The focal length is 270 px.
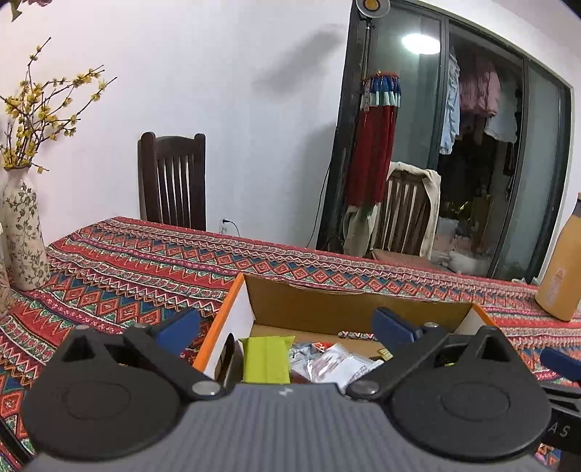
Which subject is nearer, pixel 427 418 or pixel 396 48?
pixel 427 418

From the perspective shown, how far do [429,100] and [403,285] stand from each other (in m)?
1.80

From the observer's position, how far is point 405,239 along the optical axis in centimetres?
153.0

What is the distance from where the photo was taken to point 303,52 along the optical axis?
149.7 cm

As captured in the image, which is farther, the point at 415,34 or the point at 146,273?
the point at 415,34

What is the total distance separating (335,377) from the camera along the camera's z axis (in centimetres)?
20.7

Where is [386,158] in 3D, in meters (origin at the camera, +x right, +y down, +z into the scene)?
(0.526, -0.441, 1.315)

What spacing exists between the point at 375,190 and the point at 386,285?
1.00 meters

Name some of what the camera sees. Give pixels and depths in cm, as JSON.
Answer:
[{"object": "cardboard box", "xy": [349, 309], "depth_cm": 32.2}, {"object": "patterned tablecloth", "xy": [145, 269], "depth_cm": 41.9}, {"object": "silver packet", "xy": [338, 365], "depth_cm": 21.8}, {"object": "green packet", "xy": [267, 358], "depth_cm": 21.3}]

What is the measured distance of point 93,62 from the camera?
0.39m

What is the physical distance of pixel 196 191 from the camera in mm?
1047

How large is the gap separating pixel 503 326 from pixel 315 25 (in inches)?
77.30

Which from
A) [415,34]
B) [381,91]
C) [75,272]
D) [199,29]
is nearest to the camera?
[75,272]

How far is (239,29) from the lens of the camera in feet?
3.56

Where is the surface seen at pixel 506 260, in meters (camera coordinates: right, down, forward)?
(2.019, 0.172, 1.891)

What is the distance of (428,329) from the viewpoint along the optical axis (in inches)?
3.55

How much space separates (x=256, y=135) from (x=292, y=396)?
1.82m

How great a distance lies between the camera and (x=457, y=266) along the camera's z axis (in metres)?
2.46
